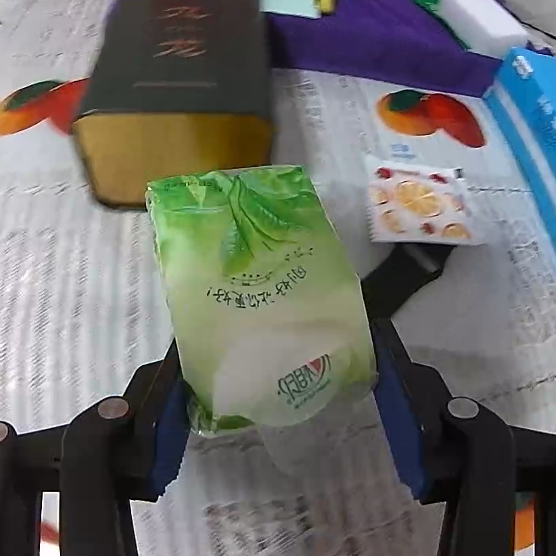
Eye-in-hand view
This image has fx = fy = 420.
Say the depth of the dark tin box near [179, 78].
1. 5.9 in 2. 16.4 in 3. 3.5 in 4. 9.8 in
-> 1.
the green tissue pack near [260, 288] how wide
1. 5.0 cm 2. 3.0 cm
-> 1.
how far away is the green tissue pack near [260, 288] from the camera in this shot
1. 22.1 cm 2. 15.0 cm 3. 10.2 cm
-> 3.
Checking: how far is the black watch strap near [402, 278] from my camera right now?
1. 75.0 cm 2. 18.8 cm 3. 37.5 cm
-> 2.
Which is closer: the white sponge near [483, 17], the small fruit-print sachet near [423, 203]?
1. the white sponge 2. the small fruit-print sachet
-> 2.
